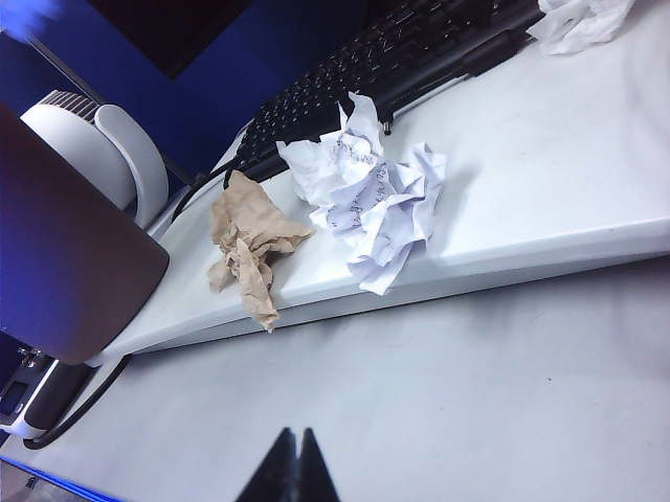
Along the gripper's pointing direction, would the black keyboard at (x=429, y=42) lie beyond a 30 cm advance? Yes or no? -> Yes
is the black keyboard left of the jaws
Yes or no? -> No
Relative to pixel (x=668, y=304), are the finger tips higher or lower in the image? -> In the image, the finger tips appear lower than pixel (x=668, y=304).
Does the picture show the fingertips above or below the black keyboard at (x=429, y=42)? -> The fingertips appear below the black keyboard at (x=429, y=42) in the picture.
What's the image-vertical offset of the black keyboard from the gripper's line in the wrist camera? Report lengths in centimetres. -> Moving 2.1 cm up aligns it.
